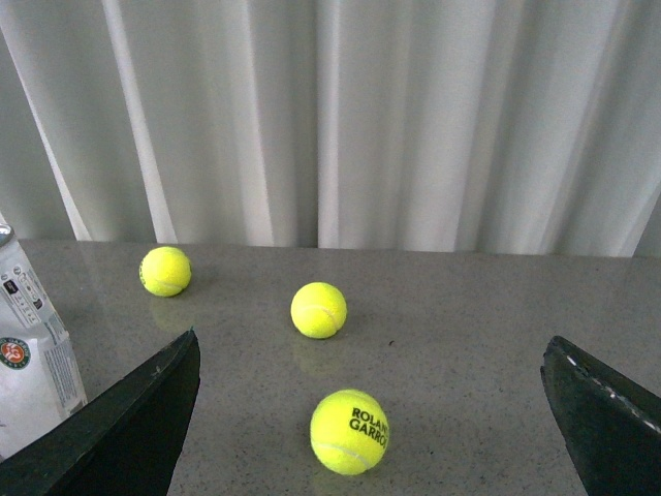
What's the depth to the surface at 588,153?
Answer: Approximately 635 millimetres.
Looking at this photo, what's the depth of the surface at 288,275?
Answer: Approximately 633 millimetres.
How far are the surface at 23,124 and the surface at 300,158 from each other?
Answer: Approximately 433 millimetres.
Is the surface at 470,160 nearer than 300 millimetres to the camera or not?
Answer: No.
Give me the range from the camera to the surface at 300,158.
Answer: Approximately 653 millimetres.
